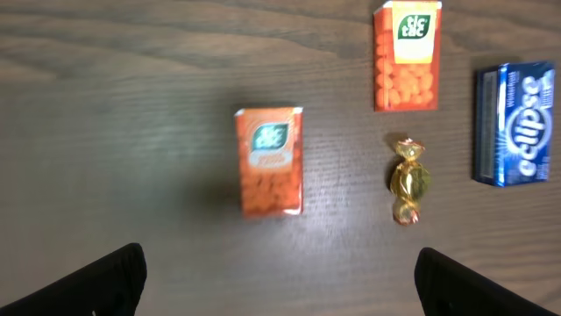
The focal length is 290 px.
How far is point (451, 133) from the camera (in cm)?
19.3
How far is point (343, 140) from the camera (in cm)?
18.2
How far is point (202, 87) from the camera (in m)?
0.166
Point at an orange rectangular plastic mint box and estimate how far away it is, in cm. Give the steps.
Pixel: (406, 18)
Opposite edges: (374, 56), (439, 56)
Size in pixels = 439 - 374 = 65 px
True size ≈ 3.8 cm
Distance from the camera = focal length · true size / size in pixels = 290 · 3.8 / 65 = 17.0 cm
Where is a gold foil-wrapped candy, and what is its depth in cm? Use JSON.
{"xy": [409, 183], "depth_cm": 17.7}
